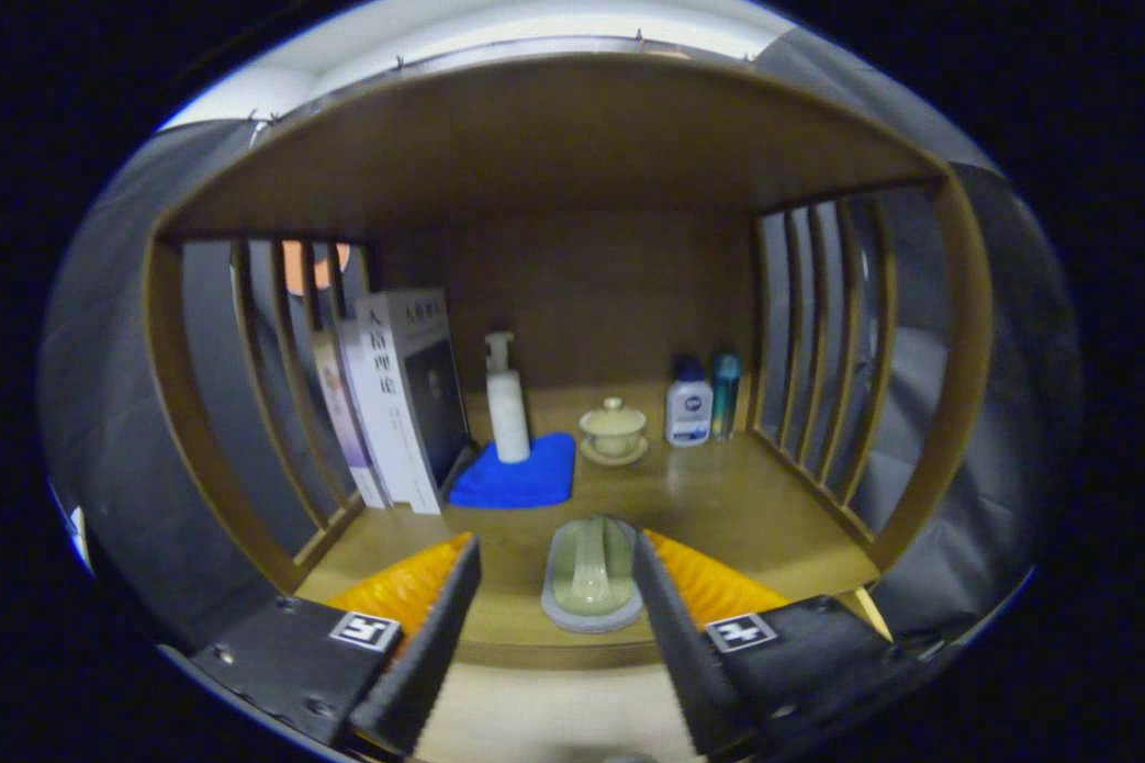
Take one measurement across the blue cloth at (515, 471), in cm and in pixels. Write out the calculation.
True size ≈ 12.9 cm
Edges: (463, 474), (572, 469)
Size in pixels = √((572 − 463)² + (474 − 469)²) = 109 px
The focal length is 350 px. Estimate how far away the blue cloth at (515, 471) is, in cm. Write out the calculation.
Depth = focal length × true size / size in pixels = 350 × 12.9 / 109 = 41.4 cm
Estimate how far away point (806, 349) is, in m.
0.333
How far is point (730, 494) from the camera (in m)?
0.353
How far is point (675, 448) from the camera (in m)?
0.472
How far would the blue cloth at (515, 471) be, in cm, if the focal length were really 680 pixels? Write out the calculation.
Depth = focal length × true size / size in pixels = 680 × 12.9 / 109 = 80.5 cm
